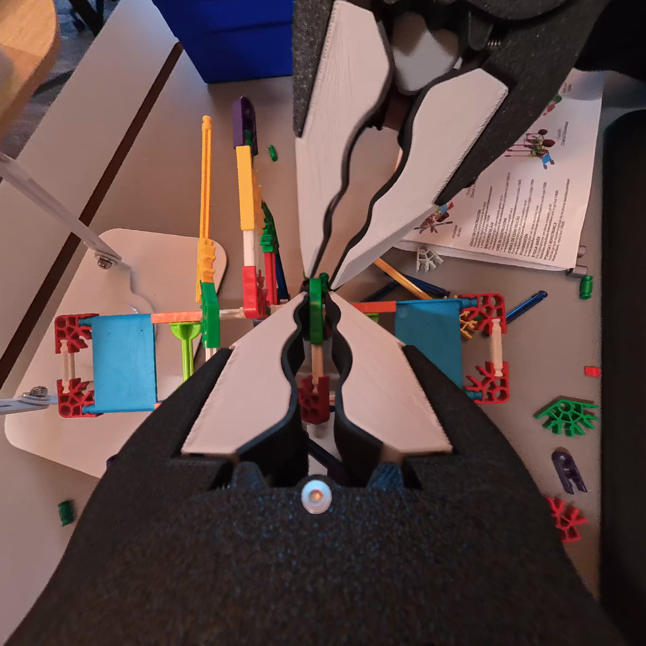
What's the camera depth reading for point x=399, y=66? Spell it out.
Eleven centimetres

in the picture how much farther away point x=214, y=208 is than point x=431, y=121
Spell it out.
Nineteen centimetres

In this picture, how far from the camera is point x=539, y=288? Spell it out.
Twenty-one centimetres

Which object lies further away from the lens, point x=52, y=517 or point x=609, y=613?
Point x=52, y=517

